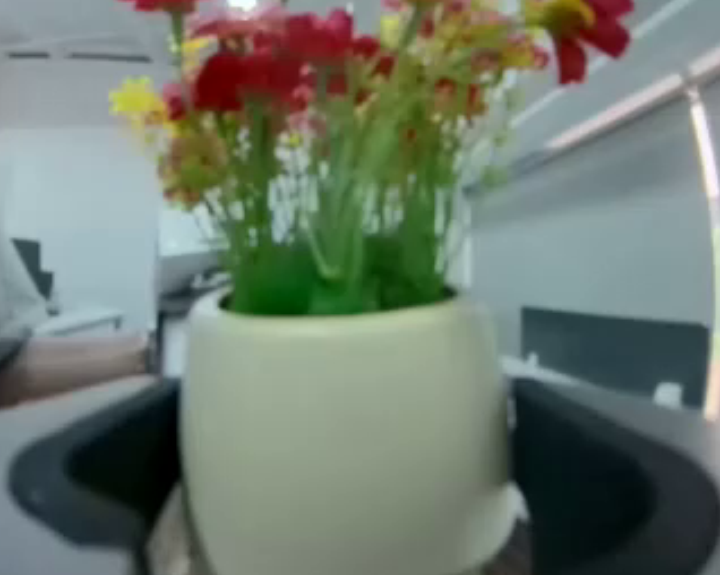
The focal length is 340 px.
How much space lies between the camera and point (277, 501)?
0.233 ft

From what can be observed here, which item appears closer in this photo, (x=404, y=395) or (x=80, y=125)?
(x=404, y=395)

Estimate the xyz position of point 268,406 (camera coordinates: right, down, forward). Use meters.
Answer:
(-0.019, 0.025, 0.070)

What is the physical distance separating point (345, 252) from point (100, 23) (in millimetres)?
4279

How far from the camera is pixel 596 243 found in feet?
4.415

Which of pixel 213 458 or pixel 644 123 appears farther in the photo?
pixel 644 123

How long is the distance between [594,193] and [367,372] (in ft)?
5.521

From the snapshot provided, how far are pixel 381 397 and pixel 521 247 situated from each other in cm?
207.8

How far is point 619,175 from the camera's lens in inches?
46.19

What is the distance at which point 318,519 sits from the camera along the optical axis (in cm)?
7.0

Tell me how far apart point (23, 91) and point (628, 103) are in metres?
5.946

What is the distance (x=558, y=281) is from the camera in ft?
5.293

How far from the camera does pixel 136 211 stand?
3037mm

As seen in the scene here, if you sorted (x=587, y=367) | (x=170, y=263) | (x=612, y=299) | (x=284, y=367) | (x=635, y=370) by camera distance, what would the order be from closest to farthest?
1. (x=284, y=367)
2. (x=170, y=263)
3. (x=635, y=370)
4. (x=587, y=367)
5. (x=612, y=299)

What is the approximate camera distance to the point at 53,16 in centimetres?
195.7

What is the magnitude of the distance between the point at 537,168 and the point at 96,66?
4913 mm

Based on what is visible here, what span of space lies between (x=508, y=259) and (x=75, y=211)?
411.2 centimetres

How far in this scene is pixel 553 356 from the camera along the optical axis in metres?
1.228

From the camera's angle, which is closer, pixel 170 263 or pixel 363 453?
pixel 363 453

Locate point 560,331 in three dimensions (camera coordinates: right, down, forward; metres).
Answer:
(0.733, 0.180, 1.191)

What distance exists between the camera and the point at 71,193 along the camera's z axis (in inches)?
114.20

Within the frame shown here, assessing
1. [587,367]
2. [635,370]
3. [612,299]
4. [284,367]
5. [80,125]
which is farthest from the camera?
[80,125]

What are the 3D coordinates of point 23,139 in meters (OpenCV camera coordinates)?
(-4.072, -1.618, 2.752)
